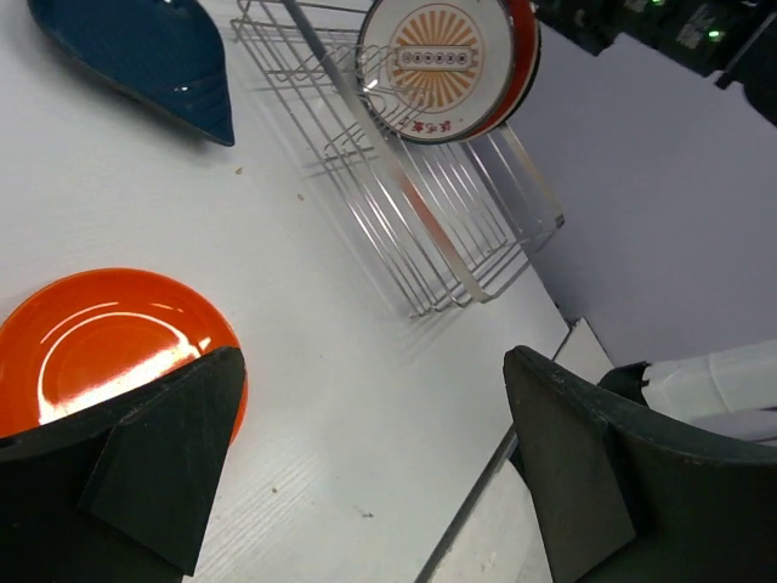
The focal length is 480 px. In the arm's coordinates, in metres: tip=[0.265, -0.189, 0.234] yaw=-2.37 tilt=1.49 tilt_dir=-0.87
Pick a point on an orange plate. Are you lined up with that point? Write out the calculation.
Orange plate: pixel (101, 333)
Spot straight below the gripper: (149, 475)
Gap right in the picture ~ -0.053 m
Gap up in the picture ~ 0.078 m
Picture right, in the arm's axes = (cos(yaw), sin(yaw)) = (cos(-2.37), sin(-2.37)) = (-0.717, -0.697)
Picture up, in the arm's axes = (-sin(yaw), cos(yaw)) = (0.697, -0.717)
Move = gap right * picture right + gap up * picture up = -0.053 * (-0.717, -0.697) + 0.078 * (0.697, -0.717) = (0.092, -0.019) m
New position = tip + move = (0.265, -0.189) + (0.092, -0.019) = (0.357, -0.208) m
Distance to move = sqrt(0.092**2 + (-0.019)**2) = 0.094 m
Lined up (within 0.02 m)? 0.094 >= 0.02, so no
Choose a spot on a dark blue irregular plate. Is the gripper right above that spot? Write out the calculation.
Dark blue irregular plate: pixel (158, 49)
Spot straight below the gripper: (149, 475)
Gap right in the picture ~ -0.092 m
Gap up in the picture ~ 0.339 m
Picture right, in the arm's axes = (cos(yaw), sin(yaw)) = (cos(-2.37), sin(-2.37)) = (-0.717, -0.697)
Picture up, in the arm's axes = (-sin(yaw), cos(yaw)) = (0.697, -0.717)
Move = gap right * picture right + gap up * picture up = -0.092 * (-0.717, -0.697) + 0.339 * (0.697, -0.717) = (0.302, -0.179) m
New position = tip + move = (0.265, -0.189) + (0.302, -0.179) = (0.567, -0.368) m
Distance to move = sqrt(0.302**2 + (-0.179)**2) = 0.351 m
Lined up (within 0.02 m)? 0.351 >= 0.02, so no
